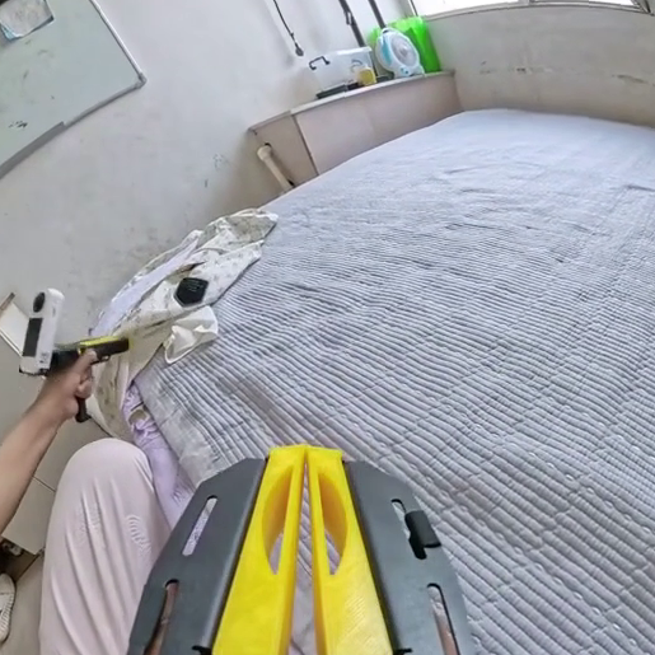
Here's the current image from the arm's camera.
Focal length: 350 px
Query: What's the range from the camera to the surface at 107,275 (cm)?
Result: 131.7 cm
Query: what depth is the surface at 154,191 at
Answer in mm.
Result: 1356 mm
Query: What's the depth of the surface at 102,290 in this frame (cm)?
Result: 131.3 cm
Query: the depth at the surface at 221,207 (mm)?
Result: 1521 mm
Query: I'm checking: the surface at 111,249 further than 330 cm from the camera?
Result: No
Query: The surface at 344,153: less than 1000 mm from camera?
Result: No
